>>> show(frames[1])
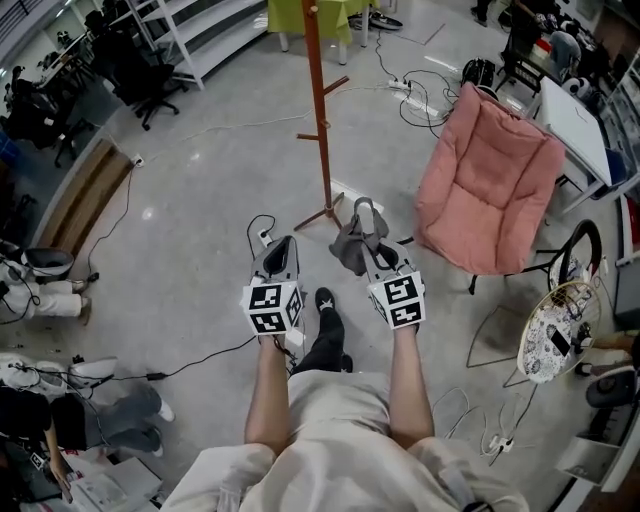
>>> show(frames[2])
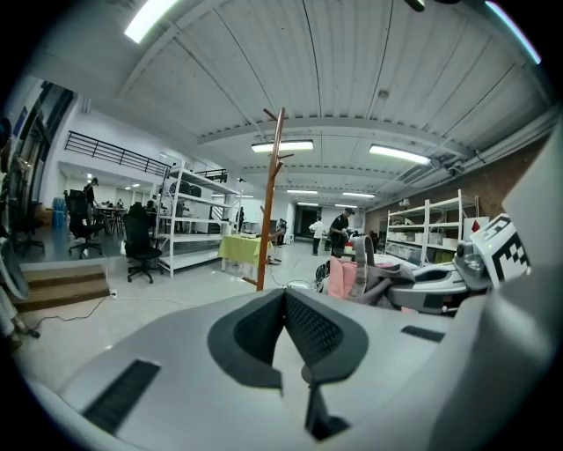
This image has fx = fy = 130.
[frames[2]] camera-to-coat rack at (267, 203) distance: 0.56 m
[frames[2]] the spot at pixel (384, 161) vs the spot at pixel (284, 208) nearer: the spot at pixel (384, 161)
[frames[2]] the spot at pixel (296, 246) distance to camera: 5.98 m
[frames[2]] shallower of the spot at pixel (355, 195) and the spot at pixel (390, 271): the spot at pixel (390, 271)
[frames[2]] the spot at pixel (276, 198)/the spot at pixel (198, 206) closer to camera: the spot at pixel (198, 206)
